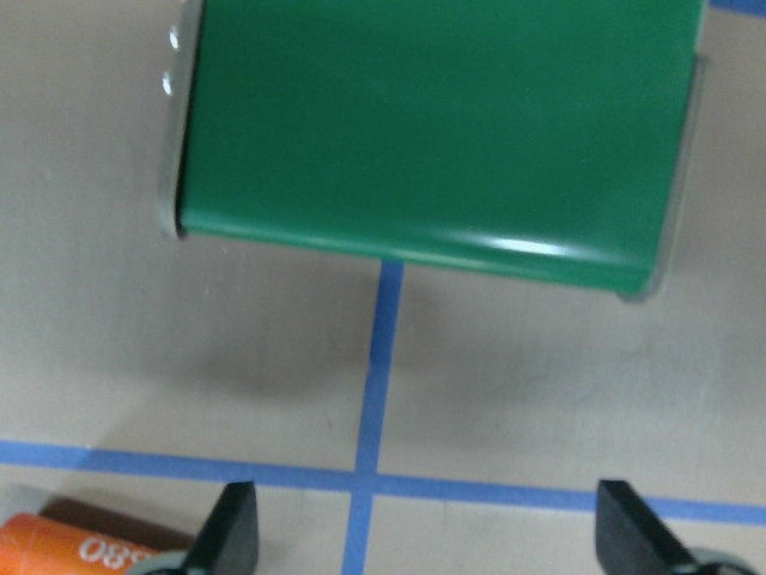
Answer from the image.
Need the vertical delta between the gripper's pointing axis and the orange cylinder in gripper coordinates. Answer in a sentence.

From the hand camera's perspective, the orange cylinder is offset from the gripper centerline by 42 mm down.

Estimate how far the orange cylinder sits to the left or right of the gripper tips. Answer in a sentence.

The side offset from the fingertips to the orange cylinder works out to 142 mm left.

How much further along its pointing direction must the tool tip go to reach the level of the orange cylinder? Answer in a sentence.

Depth-wise, along the approach, the orange cylinder lies in front of the fingers by 40 mm.

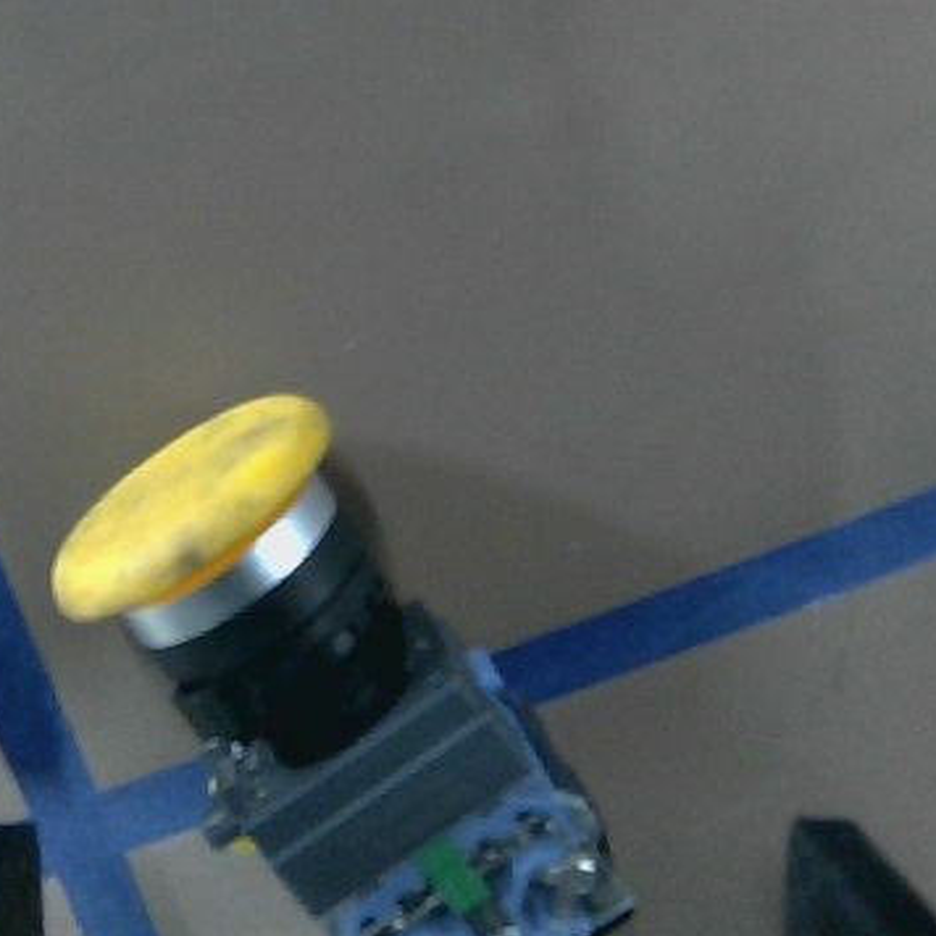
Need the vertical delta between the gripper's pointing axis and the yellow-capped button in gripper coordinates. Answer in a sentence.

From the hand camera's perspective, the yellow-capped button is offset from the gripper centerline by 48 mm up.

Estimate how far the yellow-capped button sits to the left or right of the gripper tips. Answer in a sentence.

The side offset from the fingertips to the yellow-capped button works out to 28 mm left.

